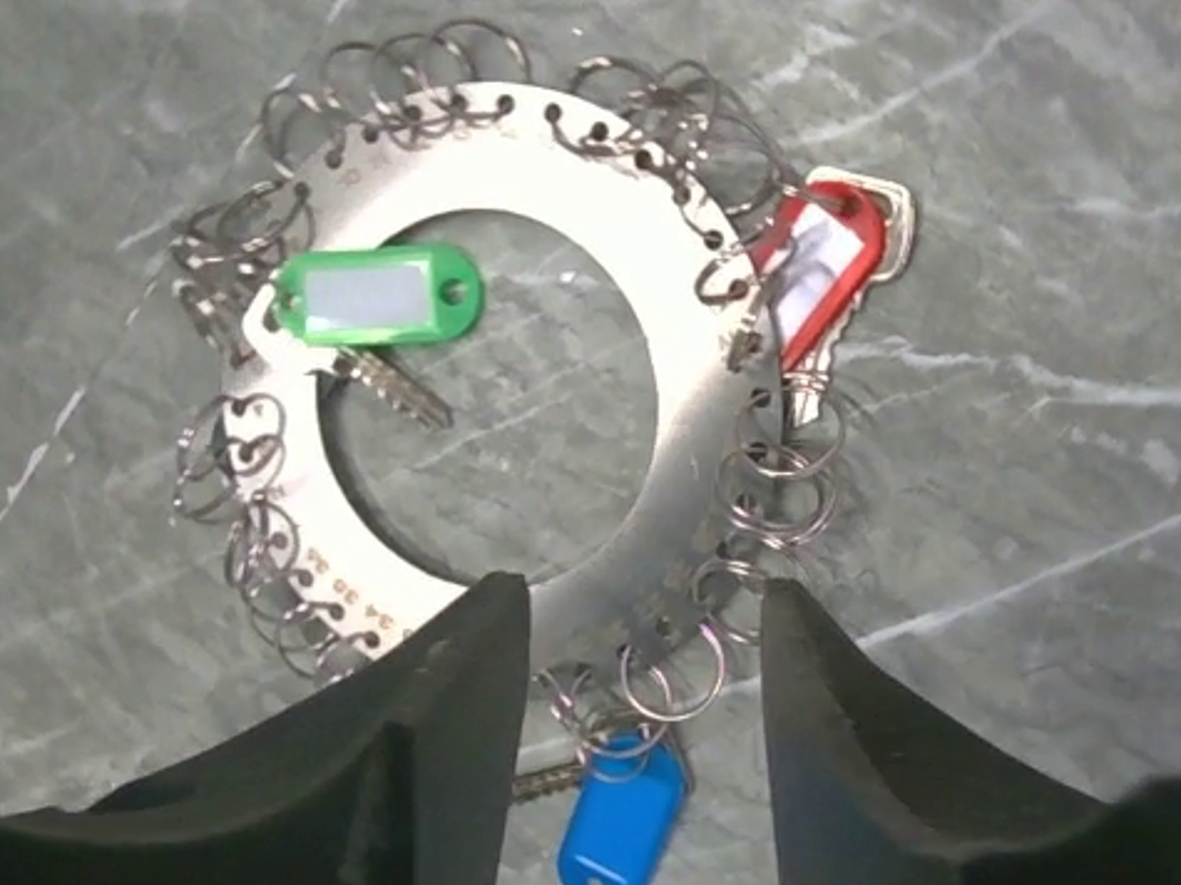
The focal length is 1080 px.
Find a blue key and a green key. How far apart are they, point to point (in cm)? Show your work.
Blue key: at (635, 789), depth ≈ 24.7 cm
Green key: at (401, 292), depth ≈ 24.4 cm
Offset in the image plane ≈ 12.5 cm
Depth offset = 24.7 - 24.4 = 0.3 cm
Total distance = sqrt(offset in the image plane^2 + depth offset^2) = sqrt(12.5^2 + 0.3^2) = 12.5 cm
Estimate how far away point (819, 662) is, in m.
0.10
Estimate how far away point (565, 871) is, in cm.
25.8
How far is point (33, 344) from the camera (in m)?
0.29
